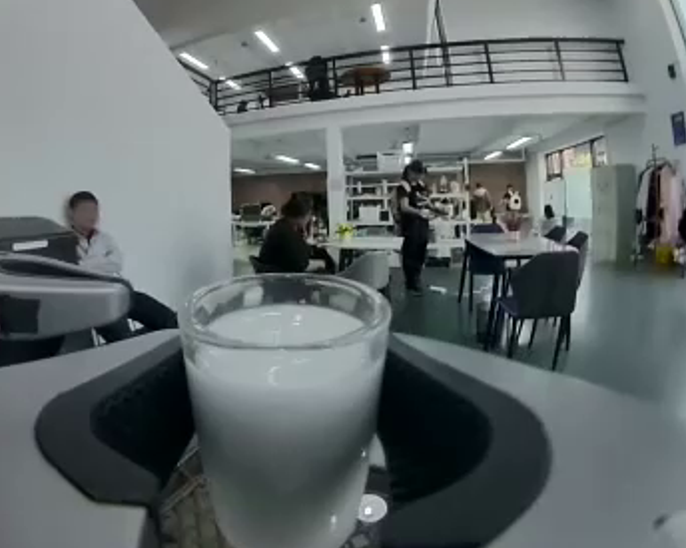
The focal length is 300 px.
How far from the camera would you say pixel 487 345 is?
214.7 cm

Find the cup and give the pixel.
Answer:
(284, 409)

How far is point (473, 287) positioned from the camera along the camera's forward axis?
10.241ft

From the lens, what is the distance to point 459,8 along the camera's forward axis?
3.586 m

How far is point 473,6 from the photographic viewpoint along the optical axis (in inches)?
139.52

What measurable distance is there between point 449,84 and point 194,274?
170.48 inches

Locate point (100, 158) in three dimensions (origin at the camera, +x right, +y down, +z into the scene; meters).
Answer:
(-1.572, -0.671, 1.462)

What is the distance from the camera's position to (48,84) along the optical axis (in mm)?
966

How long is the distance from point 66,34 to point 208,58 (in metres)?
5.863

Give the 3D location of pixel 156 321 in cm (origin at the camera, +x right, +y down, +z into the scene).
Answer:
(-99.9, 30.9, 149.5)

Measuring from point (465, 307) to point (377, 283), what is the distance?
1452 millimetres

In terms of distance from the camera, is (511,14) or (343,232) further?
(511,14)

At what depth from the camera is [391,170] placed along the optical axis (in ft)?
13.901

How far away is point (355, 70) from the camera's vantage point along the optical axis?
399.0 centimetres

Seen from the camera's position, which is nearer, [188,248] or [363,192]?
[188,248]

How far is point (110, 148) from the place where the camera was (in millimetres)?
1522

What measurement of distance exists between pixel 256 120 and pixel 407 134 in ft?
9.624

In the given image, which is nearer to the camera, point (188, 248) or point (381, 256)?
point (381, 256)
